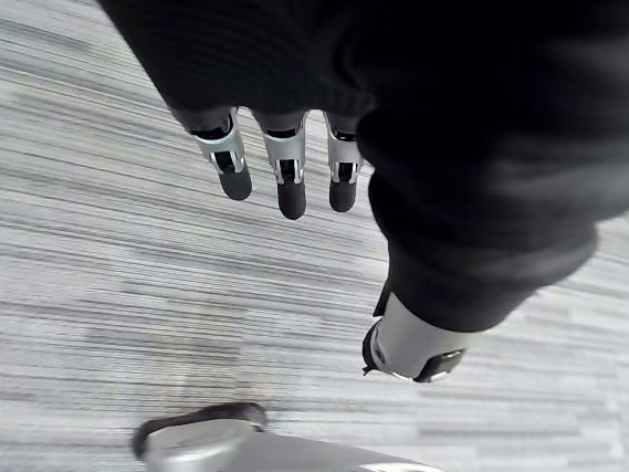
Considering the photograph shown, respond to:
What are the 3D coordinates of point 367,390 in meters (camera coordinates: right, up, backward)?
(0.089, -0.258, -0.535)

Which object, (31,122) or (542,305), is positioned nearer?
(31,122)

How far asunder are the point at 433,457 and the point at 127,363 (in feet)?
1.682

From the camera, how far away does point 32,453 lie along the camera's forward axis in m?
0.386

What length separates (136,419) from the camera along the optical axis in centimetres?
42.6

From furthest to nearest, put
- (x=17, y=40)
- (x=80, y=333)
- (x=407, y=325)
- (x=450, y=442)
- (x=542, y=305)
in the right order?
1. (x=542, y=305)
2. (x=450, y=442)
3. (x=17, y=40)
4. (x=80, y=333)
5. (x=407, y=325)

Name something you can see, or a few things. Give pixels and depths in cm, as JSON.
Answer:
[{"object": "grey striped carpet", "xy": [88, 259], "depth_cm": 45.4}]

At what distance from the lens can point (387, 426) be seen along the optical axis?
532 mm

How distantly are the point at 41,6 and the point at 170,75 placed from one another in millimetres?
633

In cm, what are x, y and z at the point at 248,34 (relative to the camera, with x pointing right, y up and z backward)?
(-1.2, 3.8, -6.7)

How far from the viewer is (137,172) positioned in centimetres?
50.1

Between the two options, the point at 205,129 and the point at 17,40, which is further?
the point at 17,40

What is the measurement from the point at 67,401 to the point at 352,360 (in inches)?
15.21

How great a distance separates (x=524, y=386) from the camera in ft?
2.118

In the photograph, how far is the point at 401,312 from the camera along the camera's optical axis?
0.088 metres

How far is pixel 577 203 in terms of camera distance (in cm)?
5.3

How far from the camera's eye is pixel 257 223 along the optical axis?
0.540 metres

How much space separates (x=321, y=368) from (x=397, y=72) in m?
0.523
